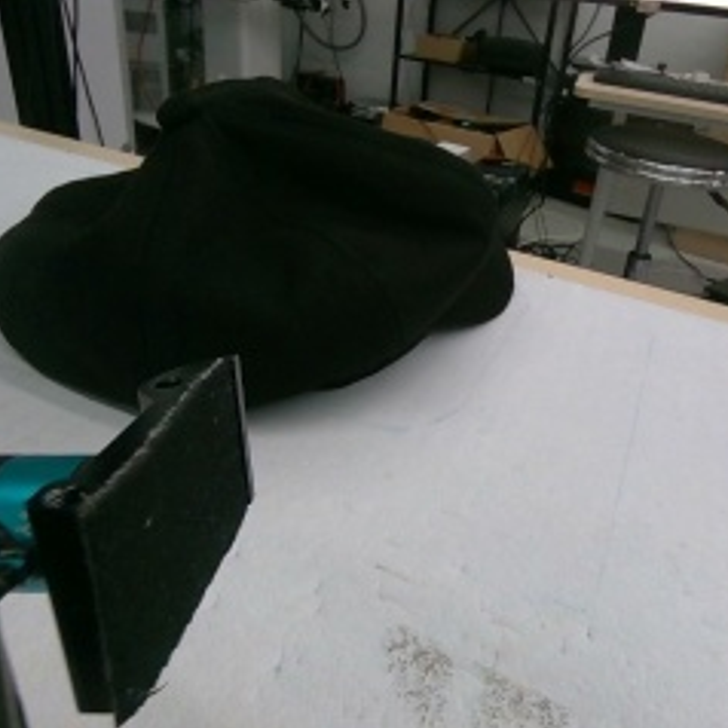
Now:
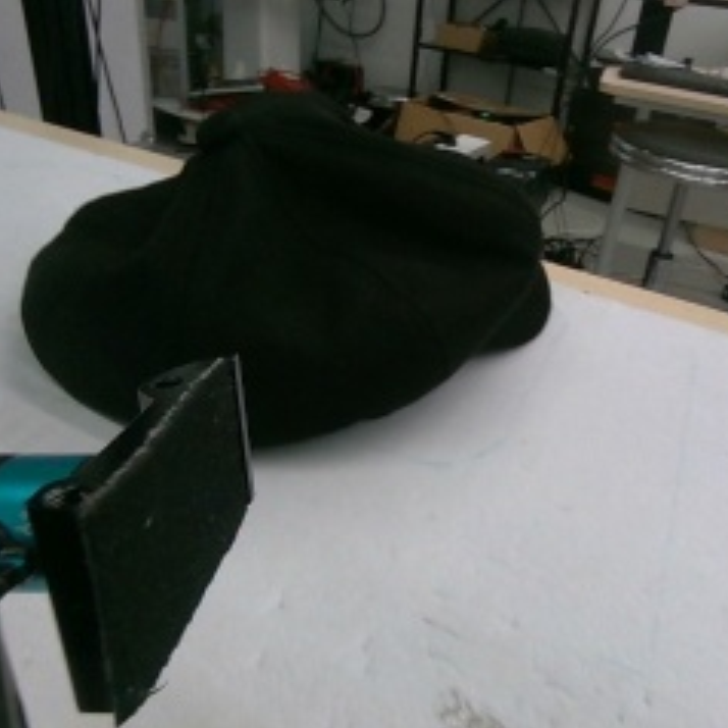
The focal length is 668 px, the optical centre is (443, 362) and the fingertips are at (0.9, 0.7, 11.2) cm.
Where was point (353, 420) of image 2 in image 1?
[312, 389]
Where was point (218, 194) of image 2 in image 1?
[177, 169]
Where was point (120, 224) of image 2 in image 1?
[83, 205]
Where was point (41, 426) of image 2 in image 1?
[7, 398]
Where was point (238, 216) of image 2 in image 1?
[195, 189]
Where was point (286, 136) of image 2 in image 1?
[245, 115]
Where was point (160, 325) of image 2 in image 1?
[120, 294]
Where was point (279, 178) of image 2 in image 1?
[238, 155]
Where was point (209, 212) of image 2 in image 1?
[168, 187]
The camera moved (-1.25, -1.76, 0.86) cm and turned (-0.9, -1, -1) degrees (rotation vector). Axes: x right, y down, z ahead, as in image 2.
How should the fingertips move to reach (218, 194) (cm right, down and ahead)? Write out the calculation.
Same point in image 1: (177, 169)
Lens distortion: small
Corrected for the turn = (177, 169) rotated by (0.9, 1, 1) degrees = (193, 154)
Shift in y = 154 - 194 = -40 px
Pixels from centre = 154 - 362 = -208 px
Depth = (focal length * move down - pixels from centre * move ahead) / shift = (668 * (-1.76) - (-208) * 0.86) / (-40) = (-1175.68 - (-178.88)) / (-40) = -996.8 / (-40) = 24.9 cm
Right of the camera = (x - centre x) * depth / focal length = (218 - 443) * 24.9 / 668 = -8.4 cm
Down from the camera = (y - centre y) * depth / focal length = (194 - 362) * 24.9 / 668 = -6.3 cm
Offset = (right, down, depth) - fingertips = (-8.4, -6.3, 24.9) - (0.9, 0.7, 11.2) = (-9.3, -7.0, 13.7) cm
Between the fingers? no
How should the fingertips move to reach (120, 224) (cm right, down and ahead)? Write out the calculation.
Same point in image 1: (83, 205)
Lens distortion: small
Corrected for the turn = (83, 205) rotated by (0.9, 1, 1) degrees = (99, 189)
Shift in y = 189 - 224 = -35 px
Pixels from centre = 189 - 362 = -173 px
Depth = (focal length * move down - pixels from centre * move ahead) / shift = (668 * (-1.76) - (-173) * 0.86) / (-35) = (-1175.68 - (-148.78)) / (-35) = -1026.9 / (-35) = 29.3 cm
Right of the camera = (x - centre x) * depth / focal length = (120 - 443) * 29.3 / 668 = -14.2 cm
Down from the camera = (y - centre y) * depth / focal length = (224 - 362) * 29.3 / 668 = -6.1 cm
Offset = (right, down, depth) - fingertips = (-14.2, -6.1, 29.3) - (0.9, 0.7, 11.2) = (-15.1, -6.8, 18.1) cm
Between the fingers? no
